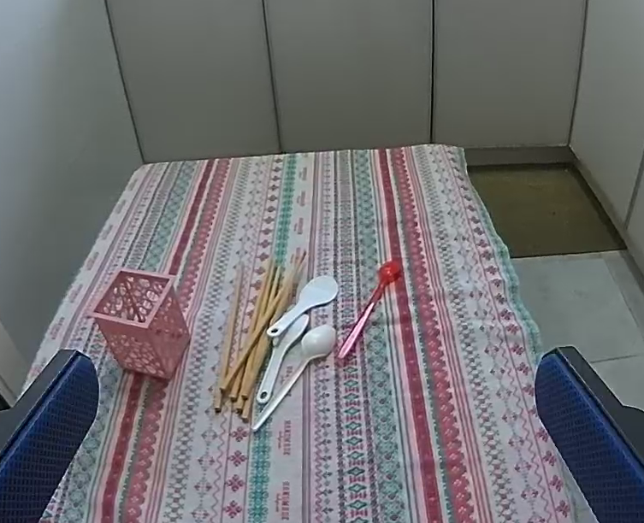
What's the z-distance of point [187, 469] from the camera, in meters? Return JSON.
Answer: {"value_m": 0.500}
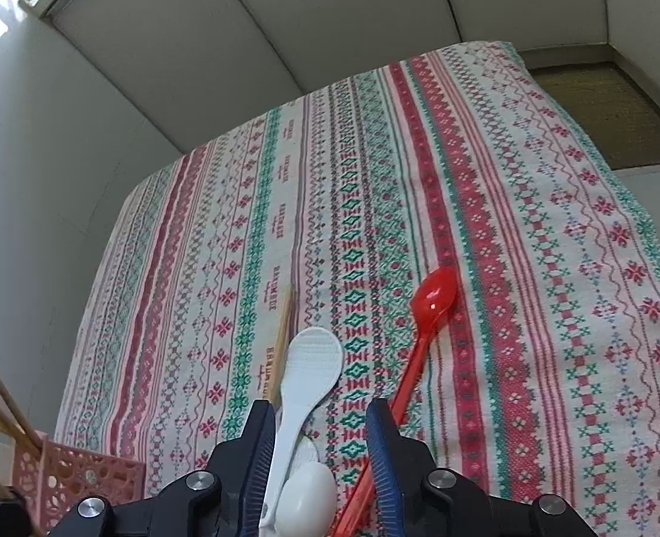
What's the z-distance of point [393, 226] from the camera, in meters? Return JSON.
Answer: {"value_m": 0.279}
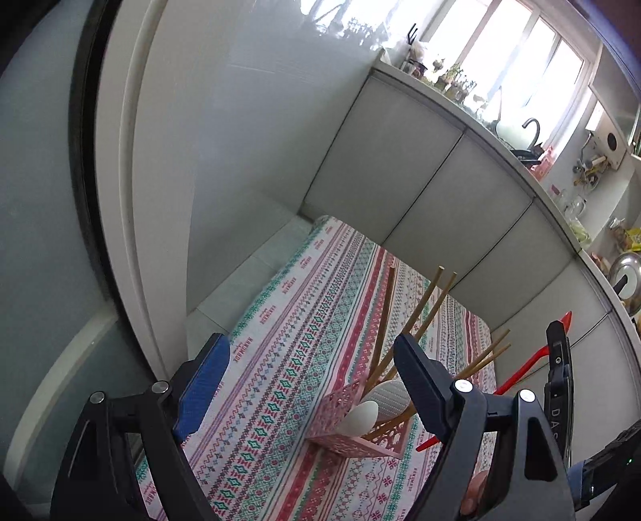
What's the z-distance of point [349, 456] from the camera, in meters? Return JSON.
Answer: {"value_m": 0.237}
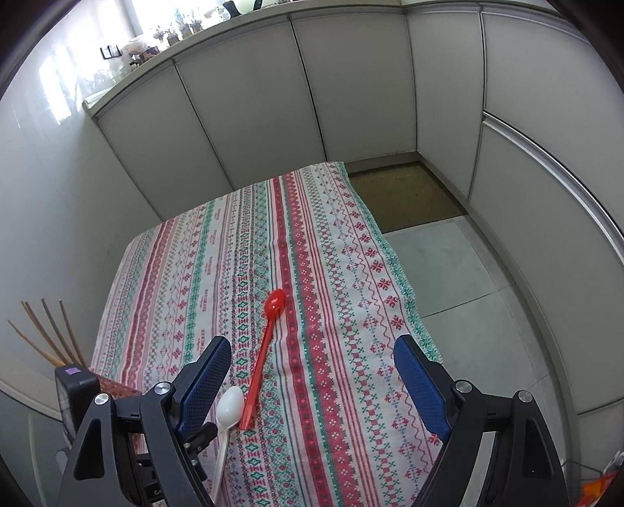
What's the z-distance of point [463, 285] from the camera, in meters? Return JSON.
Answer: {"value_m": 0.609}
